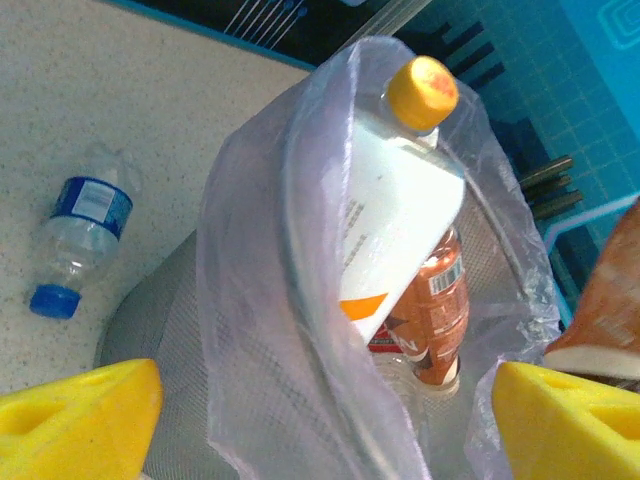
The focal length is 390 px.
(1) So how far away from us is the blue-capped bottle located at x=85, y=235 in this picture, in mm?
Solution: Roughly 311 millimeters.
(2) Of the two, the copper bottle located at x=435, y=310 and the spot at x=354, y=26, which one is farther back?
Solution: It would be the spot at x=354, y=26.
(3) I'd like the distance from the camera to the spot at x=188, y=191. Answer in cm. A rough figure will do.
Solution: The camera is 46 centimeters from the spot at x=188, y=191.
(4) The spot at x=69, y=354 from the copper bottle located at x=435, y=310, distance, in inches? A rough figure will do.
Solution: The distance is about 11 inches.
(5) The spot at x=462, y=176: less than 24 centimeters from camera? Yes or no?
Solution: yes
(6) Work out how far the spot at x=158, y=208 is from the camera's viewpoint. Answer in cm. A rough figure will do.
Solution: The camera is 43 centimeters from the spot at x=158, y=208.
